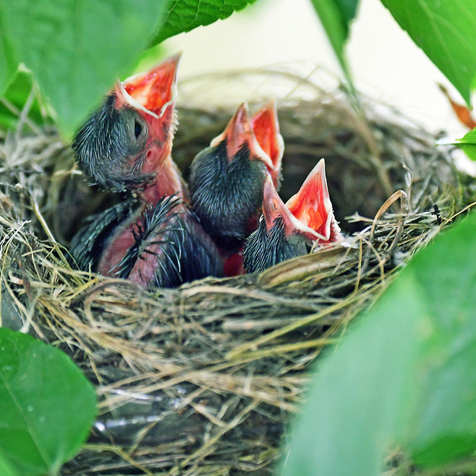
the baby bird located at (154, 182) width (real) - 0.04 meters
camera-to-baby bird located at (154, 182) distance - 0.23 meters
